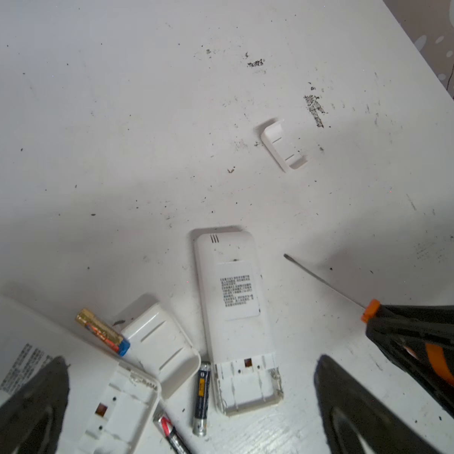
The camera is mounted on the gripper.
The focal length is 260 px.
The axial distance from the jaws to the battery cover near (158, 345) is 7.2 cm.
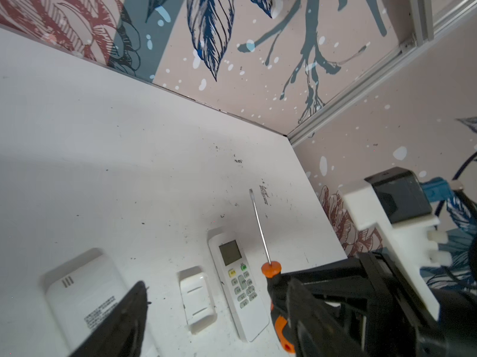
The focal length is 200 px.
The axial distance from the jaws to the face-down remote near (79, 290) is 5.3 cm.
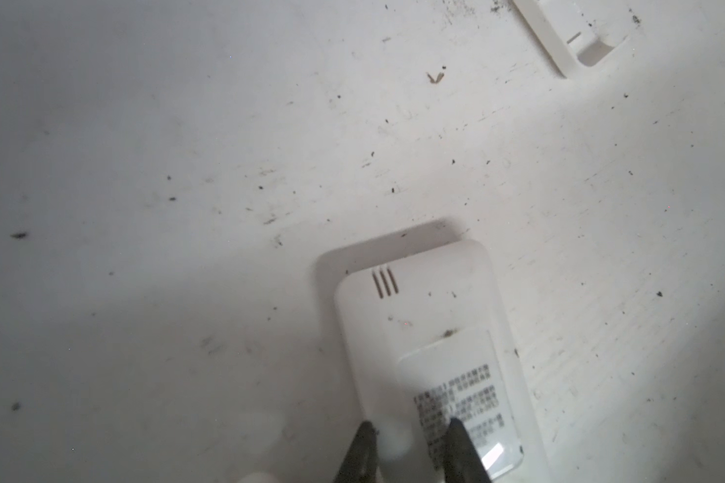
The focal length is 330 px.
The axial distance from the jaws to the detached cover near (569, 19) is 12.3 cm.
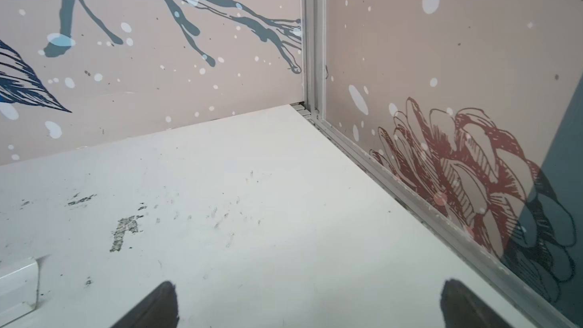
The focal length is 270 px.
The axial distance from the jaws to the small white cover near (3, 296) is 8.7 cm.
